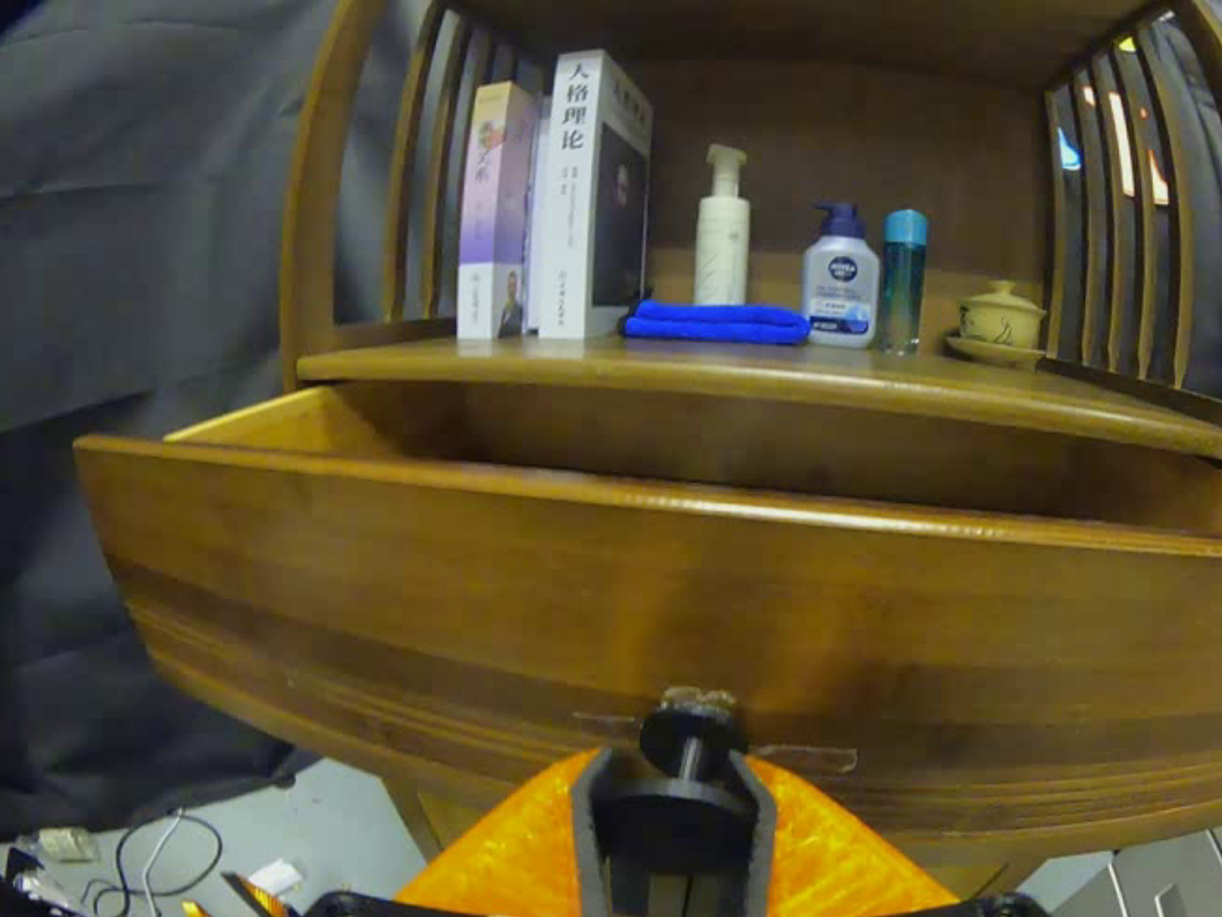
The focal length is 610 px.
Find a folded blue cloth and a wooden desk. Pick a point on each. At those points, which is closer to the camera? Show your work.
Folded blue cloth: at (713, 320), depth ≈ 42.2 cm
Wooden desk: at (785, 378), depth ≈ 25.7 cm
Depths: 25.7 < 42.2
Answer: wooden desk
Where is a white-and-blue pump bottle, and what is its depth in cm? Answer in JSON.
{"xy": [841, 277], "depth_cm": 43.7}
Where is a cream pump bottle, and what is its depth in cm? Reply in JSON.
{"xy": [723, 229], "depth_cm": 44.6}
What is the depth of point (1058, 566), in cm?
12.2
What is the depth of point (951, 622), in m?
0.131
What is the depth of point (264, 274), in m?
0.650
